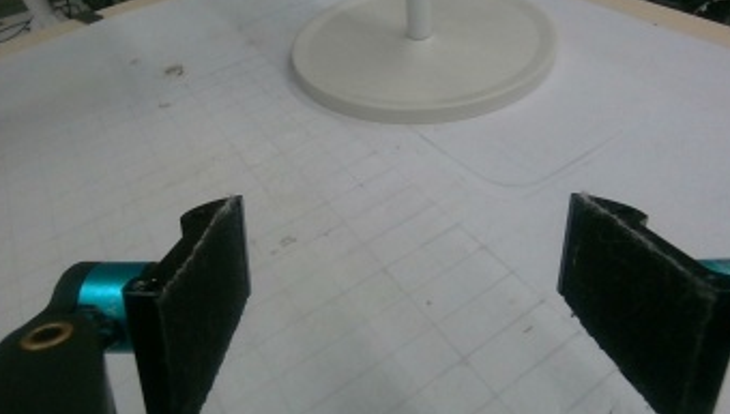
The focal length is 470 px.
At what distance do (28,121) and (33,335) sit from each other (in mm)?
398

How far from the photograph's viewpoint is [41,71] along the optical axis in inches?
17.10

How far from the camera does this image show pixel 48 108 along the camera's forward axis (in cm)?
38.5

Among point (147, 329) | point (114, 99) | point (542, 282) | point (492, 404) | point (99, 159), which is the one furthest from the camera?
point (114, 99)

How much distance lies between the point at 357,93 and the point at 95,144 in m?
0.20

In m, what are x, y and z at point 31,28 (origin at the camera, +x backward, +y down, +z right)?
(-1.920, -0.749, -1.403)

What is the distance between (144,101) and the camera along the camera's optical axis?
0.37 metres

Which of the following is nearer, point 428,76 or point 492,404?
point 492,404

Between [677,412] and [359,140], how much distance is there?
25.2cm

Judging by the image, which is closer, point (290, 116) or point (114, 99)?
point (290, 116)

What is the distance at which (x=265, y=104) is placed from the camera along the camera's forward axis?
35.0cm

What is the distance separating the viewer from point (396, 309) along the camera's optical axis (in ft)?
0.71

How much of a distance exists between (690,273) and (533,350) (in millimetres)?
138

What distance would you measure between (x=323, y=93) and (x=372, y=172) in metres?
0.09

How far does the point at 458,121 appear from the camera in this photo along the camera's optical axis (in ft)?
1.01

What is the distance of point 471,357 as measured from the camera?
196 millimetres

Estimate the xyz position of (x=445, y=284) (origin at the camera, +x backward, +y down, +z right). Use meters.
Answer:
(-0.223, 0.037, 0.038)

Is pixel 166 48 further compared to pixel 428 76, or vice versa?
pixel 166 48

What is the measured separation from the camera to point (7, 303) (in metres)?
0.24

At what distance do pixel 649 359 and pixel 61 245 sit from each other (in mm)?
295

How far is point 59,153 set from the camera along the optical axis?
335mm

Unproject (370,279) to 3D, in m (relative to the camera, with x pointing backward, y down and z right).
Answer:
(-0.229, 0.036, 0.003)

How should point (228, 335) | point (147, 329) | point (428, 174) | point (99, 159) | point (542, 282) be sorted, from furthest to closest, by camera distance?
point (99, 159) > point (428, 174) > point (542, 282) > point (228, 335) > point (147, 329)
